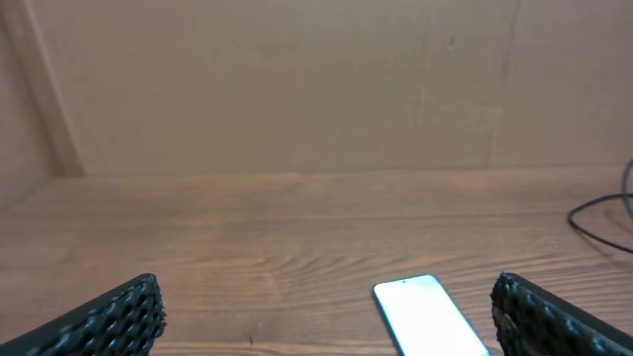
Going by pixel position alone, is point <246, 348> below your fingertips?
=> Yes
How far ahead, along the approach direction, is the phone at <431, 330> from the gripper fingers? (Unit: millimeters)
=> Approx. 139 mm
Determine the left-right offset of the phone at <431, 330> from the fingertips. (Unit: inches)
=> Right 4.3 in
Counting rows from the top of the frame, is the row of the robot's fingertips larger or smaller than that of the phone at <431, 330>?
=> Smaller
